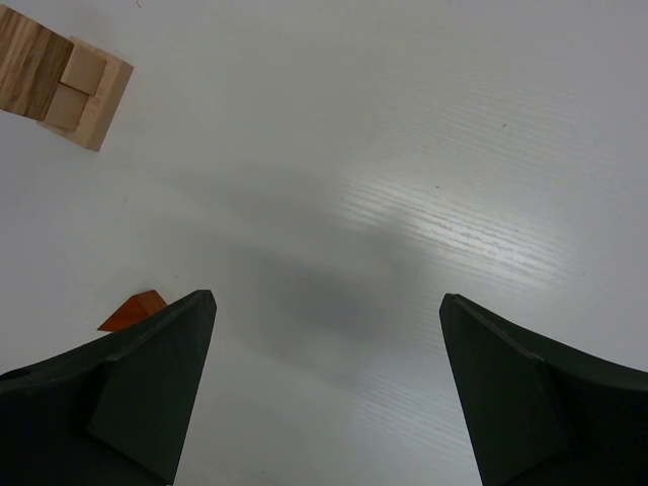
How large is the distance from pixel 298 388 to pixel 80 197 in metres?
0.236

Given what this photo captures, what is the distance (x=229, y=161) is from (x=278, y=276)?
97 mm

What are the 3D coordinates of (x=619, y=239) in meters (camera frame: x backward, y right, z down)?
(-0.269, 0.197, -0.006)

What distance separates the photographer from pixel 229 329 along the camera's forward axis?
12.30 inches

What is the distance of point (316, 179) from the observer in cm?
29.7

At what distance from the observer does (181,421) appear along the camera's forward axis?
0.118m

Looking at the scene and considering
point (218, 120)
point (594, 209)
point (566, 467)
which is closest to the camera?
point (566, 467)

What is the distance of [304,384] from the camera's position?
0.306 m

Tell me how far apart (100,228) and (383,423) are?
27.4 cm

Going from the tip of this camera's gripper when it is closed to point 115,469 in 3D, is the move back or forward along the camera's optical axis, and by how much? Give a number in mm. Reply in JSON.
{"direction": "back", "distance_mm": 66}

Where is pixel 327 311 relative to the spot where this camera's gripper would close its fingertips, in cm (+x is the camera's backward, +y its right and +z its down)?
(-15.2, 0.0, 2.6)

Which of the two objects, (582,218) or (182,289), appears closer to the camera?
(582,218)

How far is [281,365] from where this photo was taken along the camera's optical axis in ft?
1.009

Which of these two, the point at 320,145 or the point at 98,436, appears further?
the point at 320,145

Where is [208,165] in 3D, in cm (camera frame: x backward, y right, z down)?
(-30.9, -9.6, -6.4)

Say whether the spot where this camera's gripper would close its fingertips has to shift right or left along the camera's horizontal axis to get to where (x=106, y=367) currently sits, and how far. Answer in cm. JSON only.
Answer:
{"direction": "left", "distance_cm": 4.3}

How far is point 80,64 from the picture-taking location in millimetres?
283

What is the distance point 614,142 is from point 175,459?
1.022ft

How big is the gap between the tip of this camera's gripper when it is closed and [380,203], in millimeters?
157

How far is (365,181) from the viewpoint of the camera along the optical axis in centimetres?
29.2

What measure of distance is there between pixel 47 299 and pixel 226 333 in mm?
163

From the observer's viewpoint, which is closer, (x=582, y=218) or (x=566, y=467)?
(x=566, y=467)

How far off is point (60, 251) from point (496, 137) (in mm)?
357

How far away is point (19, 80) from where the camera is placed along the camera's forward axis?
254 millimetres

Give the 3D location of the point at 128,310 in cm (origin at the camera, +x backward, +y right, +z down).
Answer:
(-29.5, -15.2, 4.7)

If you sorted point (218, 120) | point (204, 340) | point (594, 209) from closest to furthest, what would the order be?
point (204, 340) < point (594, 209) < point (218, 120)

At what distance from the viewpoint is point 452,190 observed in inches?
11.16
